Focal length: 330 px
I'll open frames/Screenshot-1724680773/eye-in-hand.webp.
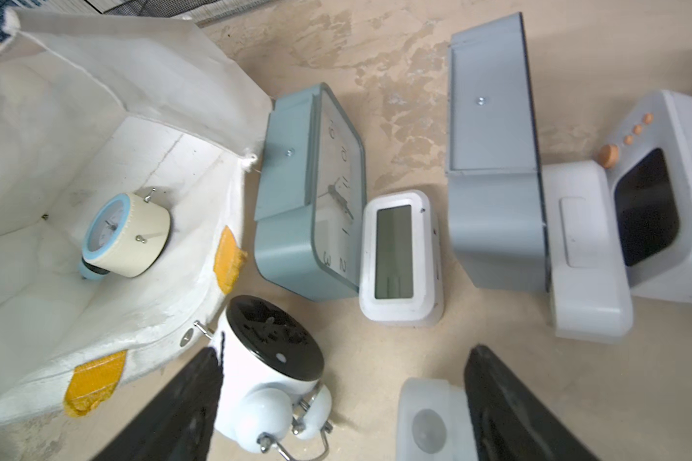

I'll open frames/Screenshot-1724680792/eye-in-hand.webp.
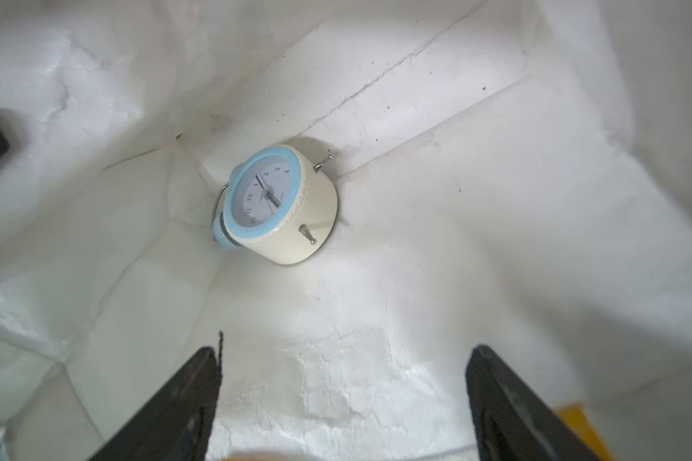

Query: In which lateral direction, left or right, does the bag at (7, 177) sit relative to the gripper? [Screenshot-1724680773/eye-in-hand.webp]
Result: left
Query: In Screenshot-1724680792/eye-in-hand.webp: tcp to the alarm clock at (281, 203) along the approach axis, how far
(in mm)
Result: 147 mm
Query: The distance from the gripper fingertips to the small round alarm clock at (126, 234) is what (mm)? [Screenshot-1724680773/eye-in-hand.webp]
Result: 352 mm
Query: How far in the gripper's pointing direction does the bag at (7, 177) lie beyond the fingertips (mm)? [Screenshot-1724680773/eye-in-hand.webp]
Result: 196 mm
